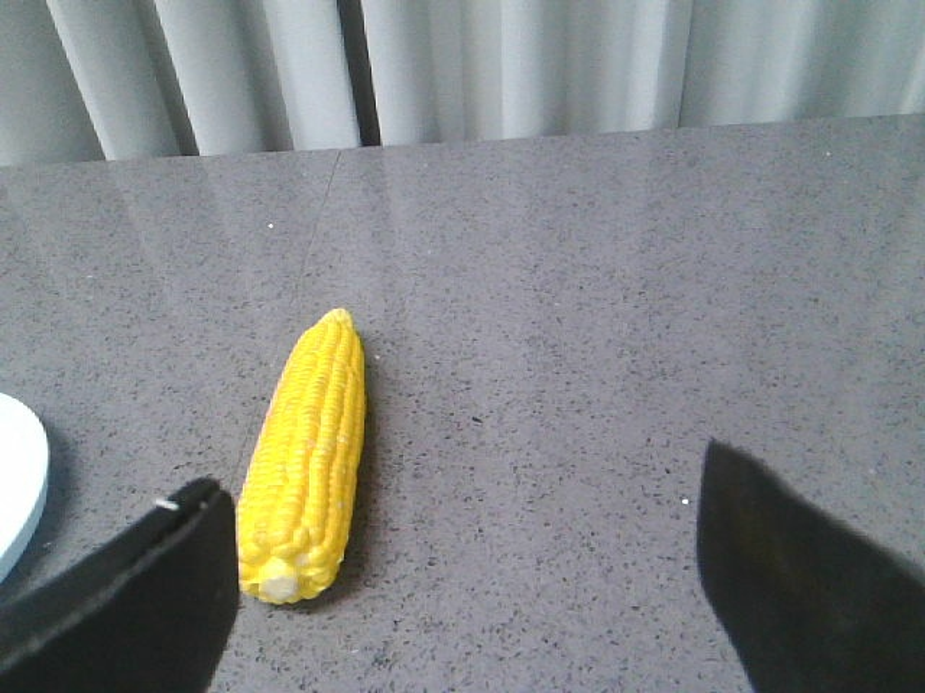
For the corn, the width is 1.8 in.
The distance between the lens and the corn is 11.9 in.
